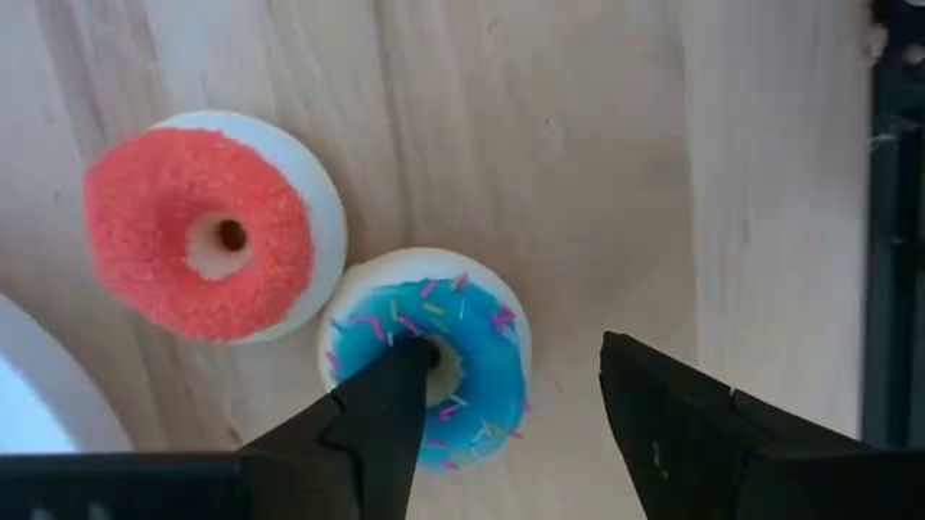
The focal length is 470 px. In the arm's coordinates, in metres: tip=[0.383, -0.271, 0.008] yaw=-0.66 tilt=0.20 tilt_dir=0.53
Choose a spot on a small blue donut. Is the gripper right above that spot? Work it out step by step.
Small blue donut: pixel (441, 309)
Going straight down, the gripper lands at: (509, 346)
Gap right in the picture ≈ -0.015 m
Gap up in the picture ≈ 0.013 m
Picture right, in the arm's axes = (cos(yaw), sin(yaw)) = (cos(-0.66), sin(-0.66)) = (0.790, -0.613)
Picture up, in the arm's axes = (-sin(yaw), cos(yaw)) = (0.613, 0.790)
Move = gap right × picture right + gap up × picture up = -0.015 × (0.790, -0.613) + 0.013 × (0.613, 0.790) = (-0.004, 0.019) m
Goal = tip + move = (0.383, -0.271) + (-0.004, 0.019) = (0.379, -0.252) m
Distance to move = √((-0.004)² + 0.019²) = 0.019 m
Lined up (within 0.02 m)? 0.019 < 0.02, so yes
